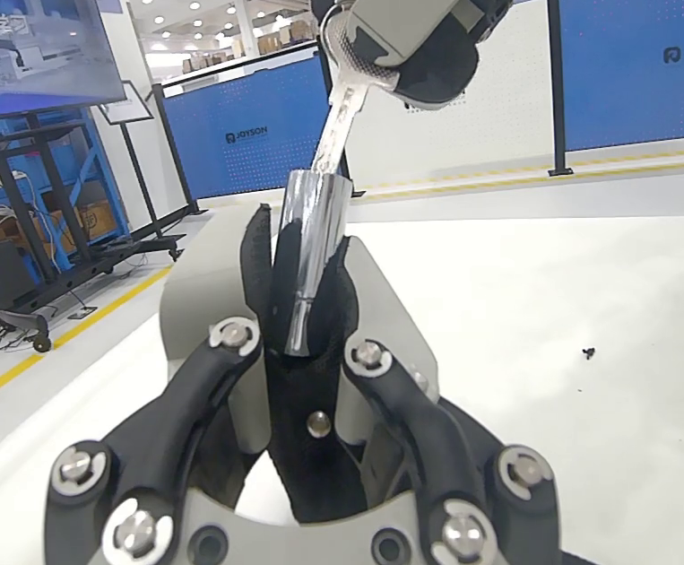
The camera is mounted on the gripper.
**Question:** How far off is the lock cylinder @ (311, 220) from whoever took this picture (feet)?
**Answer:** 0.4

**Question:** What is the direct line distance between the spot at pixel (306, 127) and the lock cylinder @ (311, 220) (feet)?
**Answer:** 11.0

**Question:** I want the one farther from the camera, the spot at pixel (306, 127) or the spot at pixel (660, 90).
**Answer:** spot at pixel (306, 127)

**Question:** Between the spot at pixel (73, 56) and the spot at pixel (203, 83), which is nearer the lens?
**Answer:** spot at pixel (73, 56)

